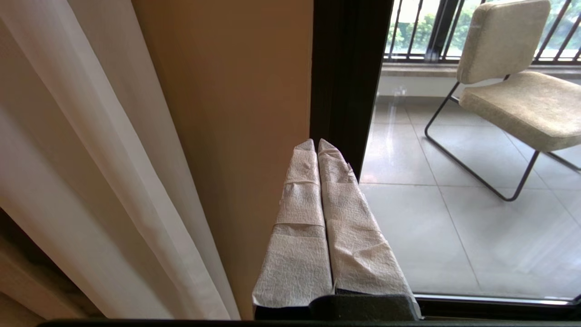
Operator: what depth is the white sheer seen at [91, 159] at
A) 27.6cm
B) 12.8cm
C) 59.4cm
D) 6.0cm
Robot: A) 27.6cm
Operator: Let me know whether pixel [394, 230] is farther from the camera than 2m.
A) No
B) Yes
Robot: A) No
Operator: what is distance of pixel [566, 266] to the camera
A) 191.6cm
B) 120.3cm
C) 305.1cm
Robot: B) 120.3cm
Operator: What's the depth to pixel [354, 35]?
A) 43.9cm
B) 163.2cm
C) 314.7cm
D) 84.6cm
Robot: A) 43.9cm
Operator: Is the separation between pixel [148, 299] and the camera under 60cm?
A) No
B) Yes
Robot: B) Yes
